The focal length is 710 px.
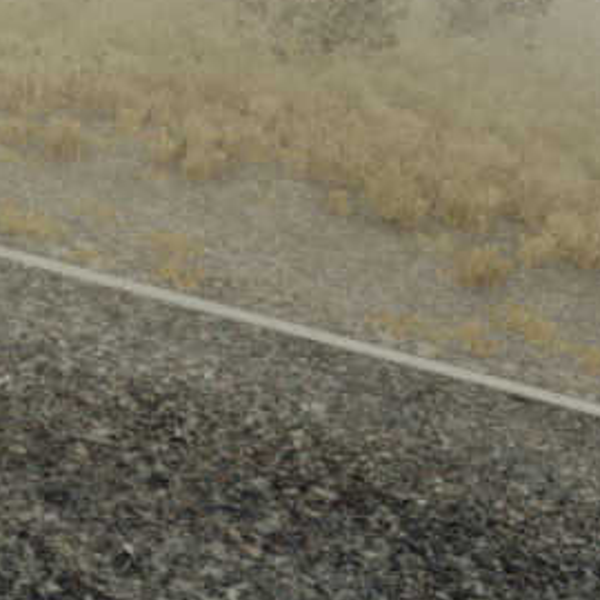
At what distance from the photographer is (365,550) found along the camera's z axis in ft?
13.7

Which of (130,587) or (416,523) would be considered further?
(416,523)

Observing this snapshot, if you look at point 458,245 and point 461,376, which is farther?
point 458,245

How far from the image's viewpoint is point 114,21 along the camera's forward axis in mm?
10681

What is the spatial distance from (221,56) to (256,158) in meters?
3.50

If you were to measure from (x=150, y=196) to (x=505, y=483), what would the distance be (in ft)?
14.5

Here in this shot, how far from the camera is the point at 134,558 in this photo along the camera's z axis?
12.2 ft

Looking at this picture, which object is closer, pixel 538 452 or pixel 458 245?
pixel 538 452

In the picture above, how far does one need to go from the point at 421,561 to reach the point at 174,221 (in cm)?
412

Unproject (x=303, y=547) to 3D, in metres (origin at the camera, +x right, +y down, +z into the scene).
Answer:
(0.01, 1.40, 4.06)

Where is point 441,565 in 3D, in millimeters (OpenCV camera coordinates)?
(819, 1545, 4220)

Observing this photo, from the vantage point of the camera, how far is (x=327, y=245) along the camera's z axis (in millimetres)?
7391

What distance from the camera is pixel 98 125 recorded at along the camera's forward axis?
8302 millimetres

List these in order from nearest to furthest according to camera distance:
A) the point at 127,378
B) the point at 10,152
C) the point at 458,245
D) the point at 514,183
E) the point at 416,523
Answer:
the point at 416,523
the point at 127,378
the point at 10,152
the point at 458,245
the point at 514,183

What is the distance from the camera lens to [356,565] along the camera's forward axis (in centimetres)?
406

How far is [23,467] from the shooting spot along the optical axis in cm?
398

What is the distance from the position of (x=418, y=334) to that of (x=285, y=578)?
313 cm

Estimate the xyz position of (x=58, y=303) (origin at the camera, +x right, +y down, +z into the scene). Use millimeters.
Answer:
(-1816, 18, 5284)

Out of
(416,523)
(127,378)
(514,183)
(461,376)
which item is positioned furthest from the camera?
(514,183)

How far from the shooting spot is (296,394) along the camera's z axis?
5.14m

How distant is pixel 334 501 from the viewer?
4.41 meters

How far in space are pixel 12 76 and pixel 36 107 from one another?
1.49 feet

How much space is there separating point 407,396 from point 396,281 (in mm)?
1942
